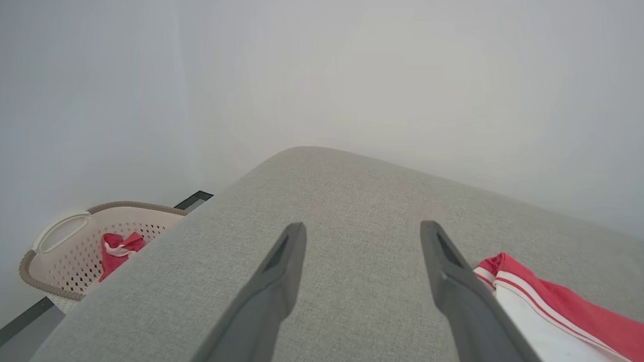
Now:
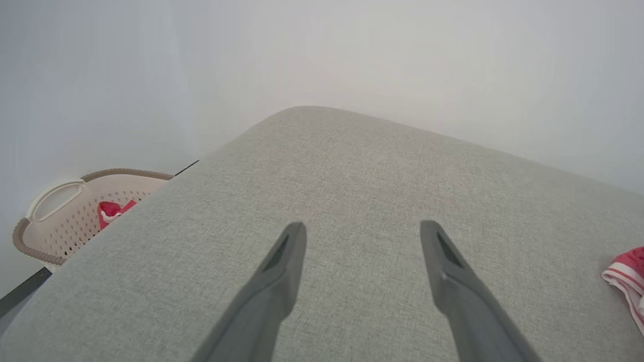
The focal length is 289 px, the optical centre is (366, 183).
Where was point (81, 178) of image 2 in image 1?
[87, 211]
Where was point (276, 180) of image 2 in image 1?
[277, 223]
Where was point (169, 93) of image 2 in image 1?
[175, 128]
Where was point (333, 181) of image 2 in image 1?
[329, 224]
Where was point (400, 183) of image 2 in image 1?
[391, 226]
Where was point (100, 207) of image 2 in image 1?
[104, 238]
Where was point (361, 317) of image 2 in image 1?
[352, 358]
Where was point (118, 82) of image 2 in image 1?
[128, 120]
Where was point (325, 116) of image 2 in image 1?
[323, 158]
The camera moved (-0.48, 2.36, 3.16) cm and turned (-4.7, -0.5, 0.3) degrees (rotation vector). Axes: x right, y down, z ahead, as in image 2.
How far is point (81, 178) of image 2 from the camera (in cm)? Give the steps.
Match in image 1: (87, 211)
Lens distortion: too large to triangulate
Depth ≈ 58.0 cm
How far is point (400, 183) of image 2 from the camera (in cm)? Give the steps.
Match in image 1: (391, 226)
Lens distortion: small
Without the rotation = (391, 226) rotated by (4.7, 0.5, -0.3) degrees = (393, 202)
Parallax in y = 202 - 183 = 19 px
Pixels from centre = 202 - 183 = 19 px
Depth = (focal length * move down - pixels from centre * move ahead) / parallax = (289 * 2.36 - 19 * 3.16) / 19 = (682.04 - 60.04) / 19 = 622 / 19 = 32.7 cm
